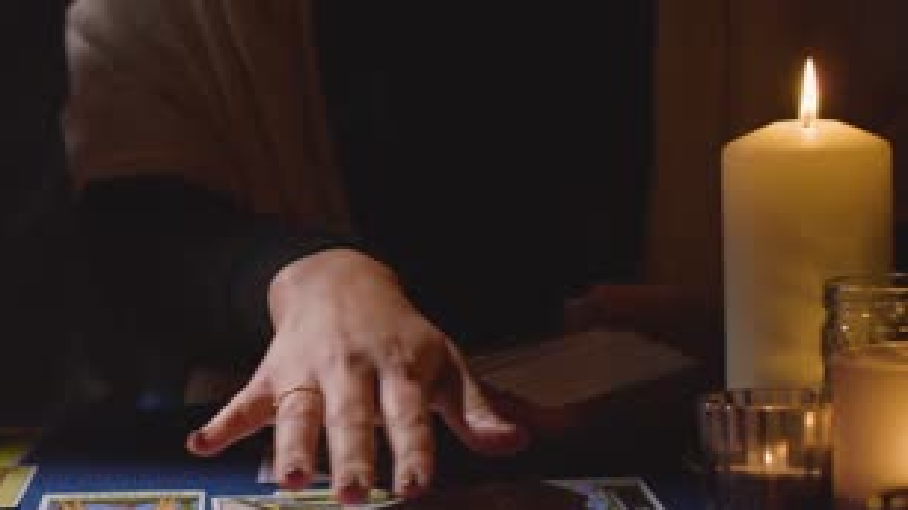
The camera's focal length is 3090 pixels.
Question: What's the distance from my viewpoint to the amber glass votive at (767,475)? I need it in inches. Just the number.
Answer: 64.4

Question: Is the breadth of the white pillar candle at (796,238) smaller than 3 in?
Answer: No

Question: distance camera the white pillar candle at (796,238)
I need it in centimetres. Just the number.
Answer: 178.6

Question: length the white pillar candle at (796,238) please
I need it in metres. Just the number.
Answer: 0.190

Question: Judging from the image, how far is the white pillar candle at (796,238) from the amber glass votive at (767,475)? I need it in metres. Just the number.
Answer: 0.206

